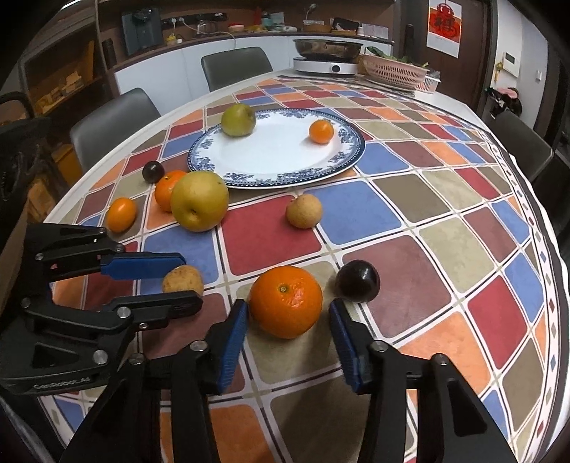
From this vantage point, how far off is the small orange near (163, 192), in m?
0.170m

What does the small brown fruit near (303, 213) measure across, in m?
0.027m

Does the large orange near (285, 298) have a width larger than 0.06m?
No

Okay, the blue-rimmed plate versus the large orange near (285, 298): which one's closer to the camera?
The large orange

